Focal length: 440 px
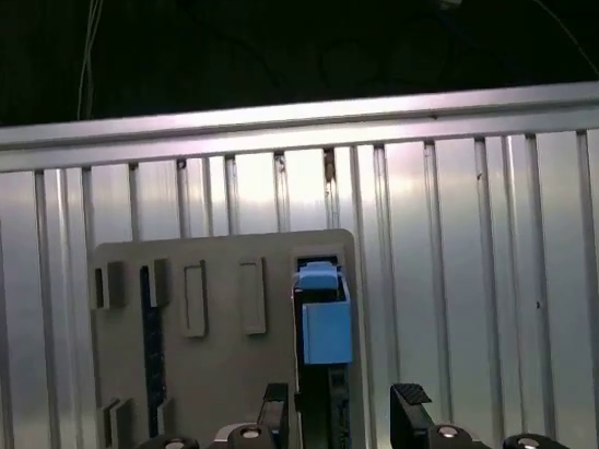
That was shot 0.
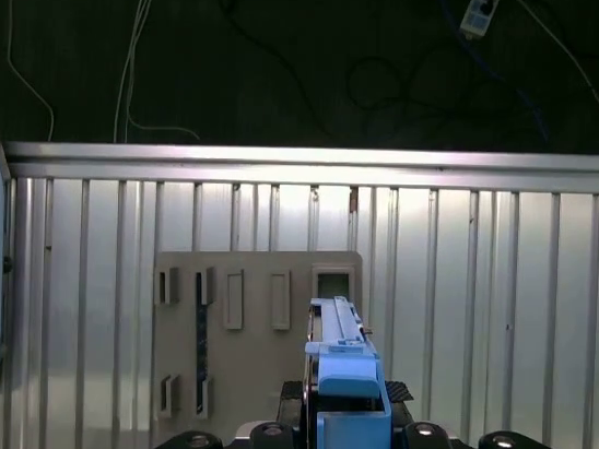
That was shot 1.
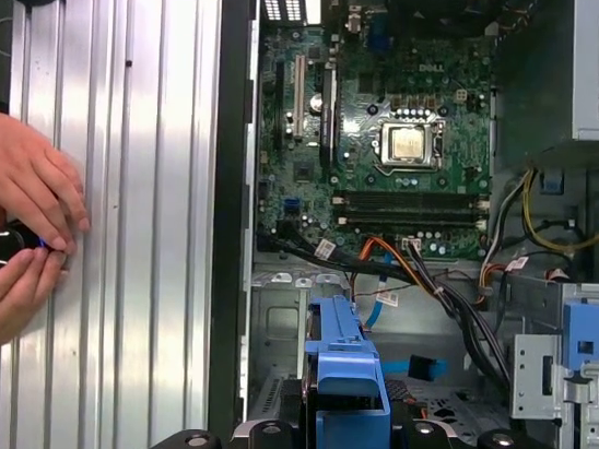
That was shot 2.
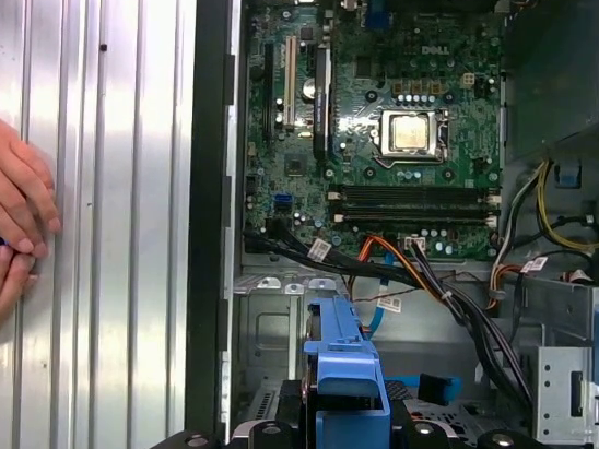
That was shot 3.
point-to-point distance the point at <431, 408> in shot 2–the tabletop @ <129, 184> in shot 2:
41.0 cm
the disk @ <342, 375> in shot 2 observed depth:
12.8 cm
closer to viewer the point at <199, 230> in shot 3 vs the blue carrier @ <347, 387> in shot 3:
the blue carrier @ <347, 387> in shot 3
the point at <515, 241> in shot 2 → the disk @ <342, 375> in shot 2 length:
39.5 cm
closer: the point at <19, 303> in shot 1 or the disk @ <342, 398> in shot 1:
the disk @ <342, 398> in shot 1
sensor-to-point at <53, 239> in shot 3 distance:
45.3 cm
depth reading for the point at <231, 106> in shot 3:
27.5 cm
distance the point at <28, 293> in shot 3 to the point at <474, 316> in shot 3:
43.6 cm
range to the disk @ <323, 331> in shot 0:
18.4 cm
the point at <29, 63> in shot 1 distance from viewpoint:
135.9 cm
